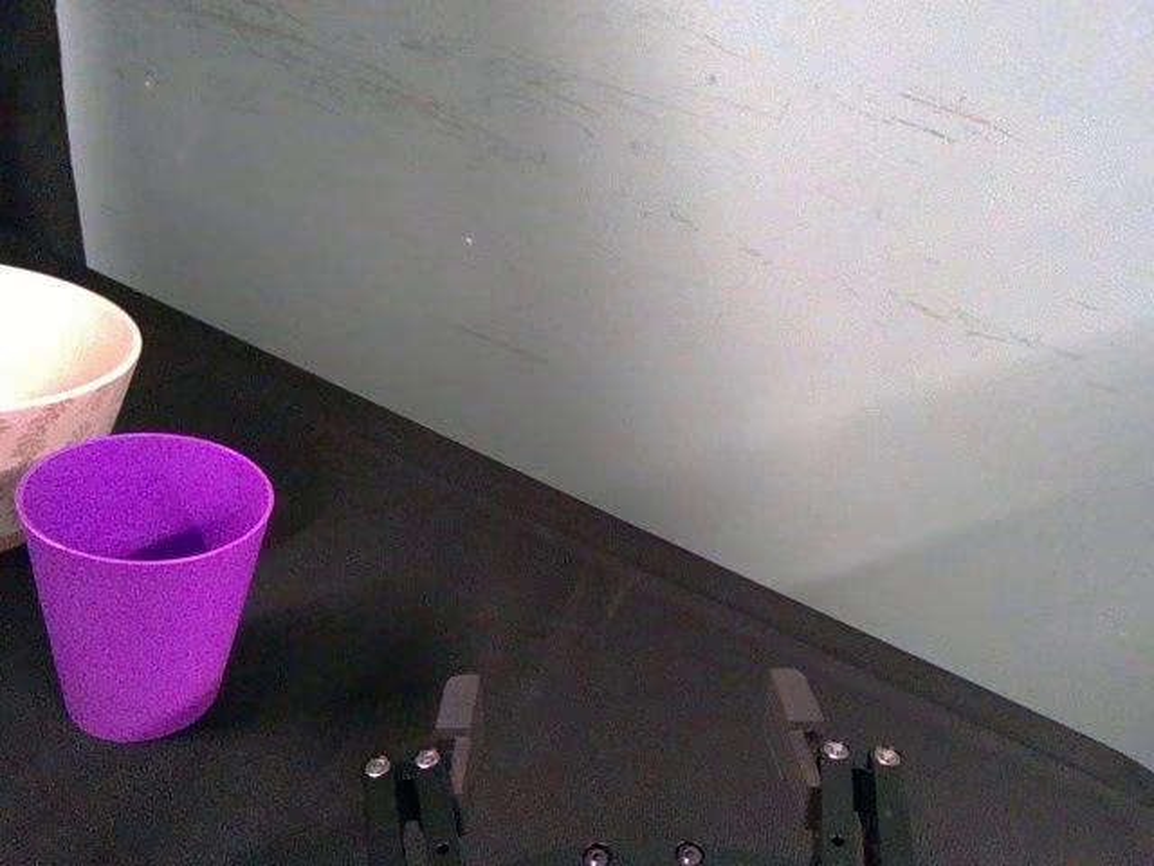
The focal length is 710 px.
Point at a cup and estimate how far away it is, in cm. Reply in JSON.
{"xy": [146, 524], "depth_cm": 24.0}
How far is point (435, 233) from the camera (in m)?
0.721
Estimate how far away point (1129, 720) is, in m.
0.681
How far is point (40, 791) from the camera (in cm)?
21.1
